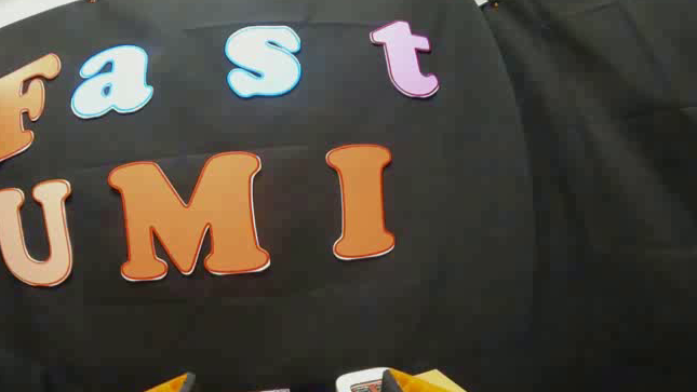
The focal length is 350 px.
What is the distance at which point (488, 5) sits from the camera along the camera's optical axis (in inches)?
38.21

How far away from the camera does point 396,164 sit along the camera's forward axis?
2.808 ft

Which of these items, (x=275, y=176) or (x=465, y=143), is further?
(x=465, y=143)

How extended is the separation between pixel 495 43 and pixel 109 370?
1.574 metres

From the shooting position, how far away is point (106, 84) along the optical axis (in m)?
0.686

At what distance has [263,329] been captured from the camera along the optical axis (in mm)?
729

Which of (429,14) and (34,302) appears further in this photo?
(429,14)

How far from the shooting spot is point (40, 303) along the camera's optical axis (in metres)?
0.590

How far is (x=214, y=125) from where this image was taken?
2.452 ft

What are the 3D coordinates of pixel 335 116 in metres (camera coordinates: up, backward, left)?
(0.219, -0.827, 0.026)

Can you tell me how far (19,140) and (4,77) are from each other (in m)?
0.275

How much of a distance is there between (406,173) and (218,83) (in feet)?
1.680

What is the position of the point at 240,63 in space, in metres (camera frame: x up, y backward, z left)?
(0.379, -0.781, 0.246)

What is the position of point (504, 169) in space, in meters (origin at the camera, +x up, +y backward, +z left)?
(0.096, -0.940, -0.445)

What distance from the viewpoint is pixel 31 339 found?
571 millimetres

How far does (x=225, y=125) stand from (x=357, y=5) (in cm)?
56.5

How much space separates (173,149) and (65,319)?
558mm

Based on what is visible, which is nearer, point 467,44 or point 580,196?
point 580,196

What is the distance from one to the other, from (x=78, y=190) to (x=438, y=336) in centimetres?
99.4

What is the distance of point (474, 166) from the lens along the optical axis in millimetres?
917

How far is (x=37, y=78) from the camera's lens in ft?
2.073
